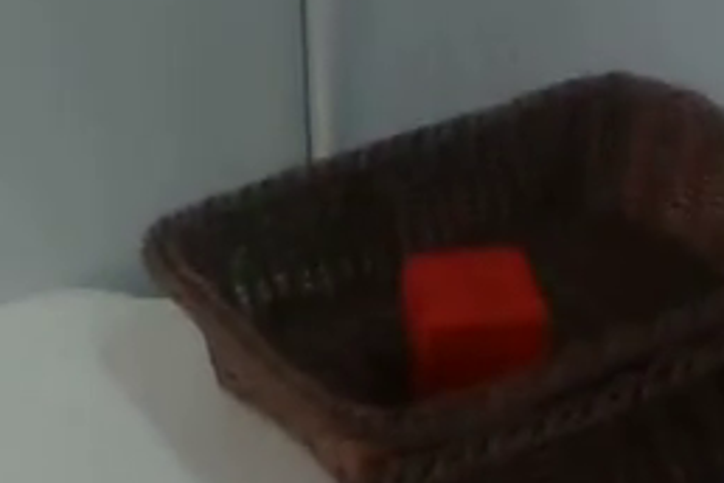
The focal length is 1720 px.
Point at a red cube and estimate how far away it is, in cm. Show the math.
Location: (472, 304)
Opposite edges: (407, 326), (546, 306)
Span in pixels = sqrt((546 - 407)**2 + (326 - 306)**2) = 140 px
True span ~ 5.6 cm
Distance = focal length * true span / span in pixels = 1720 * 5.6 / 140 = 68.8 cm
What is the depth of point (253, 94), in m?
0.832
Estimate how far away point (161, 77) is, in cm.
81.1
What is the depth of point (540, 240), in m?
0.830
